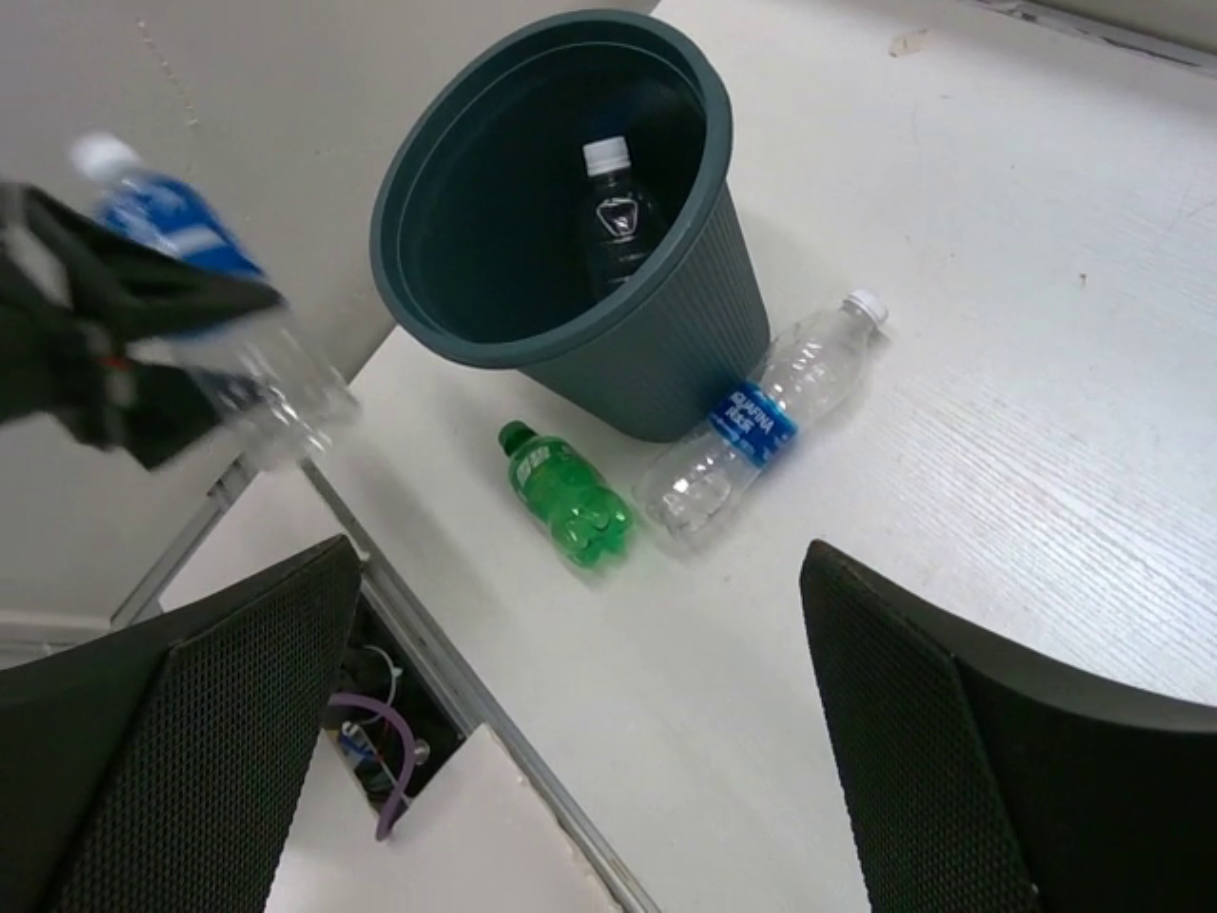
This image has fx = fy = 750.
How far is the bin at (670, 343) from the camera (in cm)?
48.9
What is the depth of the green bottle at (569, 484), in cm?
59.6
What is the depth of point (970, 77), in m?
0.594
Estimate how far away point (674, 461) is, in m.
0.608
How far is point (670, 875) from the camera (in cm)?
52.0
